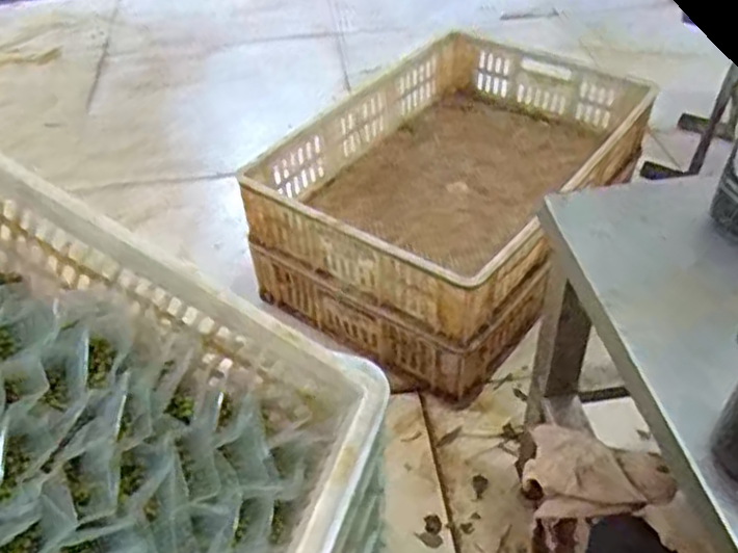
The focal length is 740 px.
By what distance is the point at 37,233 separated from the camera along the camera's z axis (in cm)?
72.2

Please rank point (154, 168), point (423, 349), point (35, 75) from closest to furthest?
point (423, 349), point (154, 168), point (35, 75)

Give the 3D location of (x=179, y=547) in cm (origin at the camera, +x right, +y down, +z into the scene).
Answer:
(-15.9, 22.6, 62.2)

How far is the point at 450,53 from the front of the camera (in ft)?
4.692

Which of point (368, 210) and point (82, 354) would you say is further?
point (368, 210)

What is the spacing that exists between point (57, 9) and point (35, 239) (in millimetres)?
1672

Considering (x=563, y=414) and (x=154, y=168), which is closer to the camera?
(x=563, y=414)

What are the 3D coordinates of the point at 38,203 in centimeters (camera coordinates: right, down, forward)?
(-30.8, -6.8, 69.4)

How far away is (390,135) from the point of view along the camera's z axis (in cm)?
134.6

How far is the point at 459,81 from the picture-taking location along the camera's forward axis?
1.473 metres

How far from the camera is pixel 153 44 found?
2082 mm

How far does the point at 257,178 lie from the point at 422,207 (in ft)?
0.955

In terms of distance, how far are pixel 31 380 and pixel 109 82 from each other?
1.550 metres

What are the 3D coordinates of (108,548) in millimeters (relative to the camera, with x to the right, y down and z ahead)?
(-197, 206, 564)

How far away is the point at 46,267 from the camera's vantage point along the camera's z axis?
720 millimetres

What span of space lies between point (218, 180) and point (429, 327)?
2.219 feet

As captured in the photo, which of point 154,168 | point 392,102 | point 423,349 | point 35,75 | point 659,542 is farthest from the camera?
point 35,75

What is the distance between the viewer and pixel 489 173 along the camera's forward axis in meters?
1.308

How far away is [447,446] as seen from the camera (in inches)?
39.79

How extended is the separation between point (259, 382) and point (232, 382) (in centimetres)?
2.7

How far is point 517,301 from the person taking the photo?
104.4cm

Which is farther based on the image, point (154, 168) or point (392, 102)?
point (154, 168)

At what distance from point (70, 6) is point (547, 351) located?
74.79 inches
